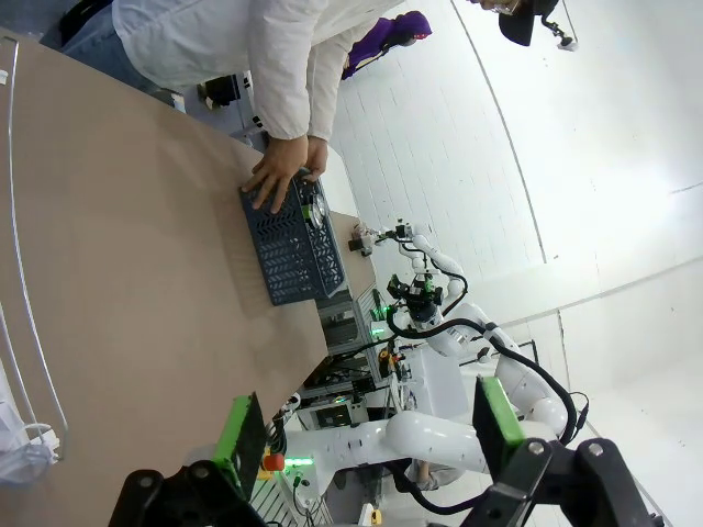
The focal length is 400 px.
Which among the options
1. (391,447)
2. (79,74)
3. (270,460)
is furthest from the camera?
(391,447)

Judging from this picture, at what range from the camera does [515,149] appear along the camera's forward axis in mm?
3723

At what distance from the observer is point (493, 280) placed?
12.933ft

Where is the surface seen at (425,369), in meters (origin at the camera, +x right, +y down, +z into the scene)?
(0.518, 0.667, 3.026)

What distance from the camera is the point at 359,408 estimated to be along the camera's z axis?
3170mm

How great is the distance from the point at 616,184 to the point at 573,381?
214.4 centimetres

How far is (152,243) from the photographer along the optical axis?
49.6 cm

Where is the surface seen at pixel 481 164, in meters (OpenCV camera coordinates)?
(1.261, -1.240, 3.842)

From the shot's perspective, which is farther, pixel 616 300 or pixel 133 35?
pixel 616 300

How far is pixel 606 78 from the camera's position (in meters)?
3.30

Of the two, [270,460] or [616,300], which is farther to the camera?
[616,300]

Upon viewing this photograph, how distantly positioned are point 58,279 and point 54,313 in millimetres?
37

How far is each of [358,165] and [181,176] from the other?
376.1cm

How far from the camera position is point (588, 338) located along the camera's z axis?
3.71 m

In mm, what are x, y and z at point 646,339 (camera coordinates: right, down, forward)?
(3097, 600, 3486)

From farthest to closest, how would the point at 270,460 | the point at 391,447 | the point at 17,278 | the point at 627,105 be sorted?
1. the point at 627,105
2. the point at 391,447
3. the point at 270,460
4. the point at 17,278

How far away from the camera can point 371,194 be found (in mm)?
4191

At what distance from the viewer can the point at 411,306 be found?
1.08 metres

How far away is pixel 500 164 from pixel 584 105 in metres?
1.19

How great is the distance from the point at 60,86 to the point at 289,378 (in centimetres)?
70.4

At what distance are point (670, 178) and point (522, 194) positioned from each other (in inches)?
68.79

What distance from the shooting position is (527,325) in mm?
3894

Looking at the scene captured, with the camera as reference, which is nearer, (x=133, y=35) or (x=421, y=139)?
(x=133, y=35)
